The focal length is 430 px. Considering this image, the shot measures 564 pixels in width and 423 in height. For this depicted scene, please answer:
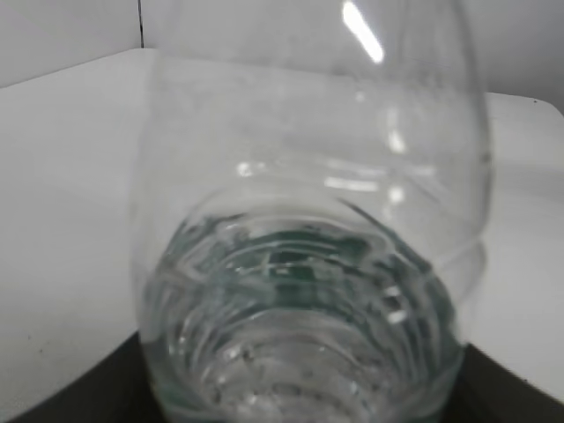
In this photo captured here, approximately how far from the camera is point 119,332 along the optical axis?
0.612 ft

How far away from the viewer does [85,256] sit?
22.9 cm

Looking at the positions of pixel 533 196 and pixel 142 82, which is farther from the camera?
pixel 142 82

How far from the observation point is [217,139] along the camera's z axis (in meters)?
0.376

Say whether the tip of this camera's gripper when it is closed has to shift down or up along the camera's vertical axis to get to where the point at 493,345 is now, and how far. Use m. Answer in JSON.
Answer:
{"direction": "down", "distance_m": 0.032}

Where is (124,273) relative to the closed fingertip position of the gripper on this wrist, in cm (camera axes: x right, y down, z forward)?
(-8.2, 0.3, 10.0)

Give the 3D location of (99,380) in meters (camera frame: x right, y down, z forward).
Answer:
(-0.032, 0.032, 0.078)

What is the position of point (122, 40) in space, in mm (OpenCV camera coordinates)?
(-221, -217, 605)

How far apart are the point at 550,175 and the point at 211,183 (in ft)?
0.902

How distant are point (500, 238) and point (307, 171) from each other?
142 mm

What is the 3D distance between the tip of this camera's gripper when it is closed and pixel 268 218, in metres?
0.156

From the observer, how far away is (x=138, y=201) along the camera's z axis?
28.2 centimetres

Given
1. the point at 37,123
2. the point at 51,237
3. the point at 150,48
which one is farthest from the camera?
the point at 150,48

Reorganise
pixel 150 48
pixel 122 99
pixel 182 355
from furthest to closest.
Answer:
pixel 150 48
pixel 122 99
pixel 182 355

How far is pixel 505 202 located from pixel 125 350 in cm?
29.9

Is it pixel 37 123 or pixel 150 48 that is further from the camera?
pixel 150 48

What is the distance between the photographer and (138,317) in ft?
0.643

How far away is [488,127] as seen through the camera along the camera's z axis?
17.89 inches

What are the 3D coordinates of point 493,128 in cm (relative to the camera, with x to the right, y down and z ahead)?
(21.7, -7.1, 44.9)

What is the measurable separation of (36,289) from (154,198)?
0.096 meters

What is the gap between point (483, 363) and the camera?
8.3 centimetres

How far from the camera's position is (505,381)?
0.077 m

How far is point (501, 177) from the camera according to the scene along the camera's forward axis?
351 millimetres

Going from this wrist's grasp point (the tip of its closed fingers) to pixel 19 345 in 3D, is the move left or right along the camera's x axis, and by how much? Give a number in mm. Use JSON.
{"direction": "left", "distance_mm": 109}

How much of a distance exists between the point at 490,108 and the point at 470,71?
0.074m

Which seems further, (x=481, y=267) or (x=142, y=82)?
(x=142, y=82)

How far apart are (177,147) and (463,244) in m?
0.227
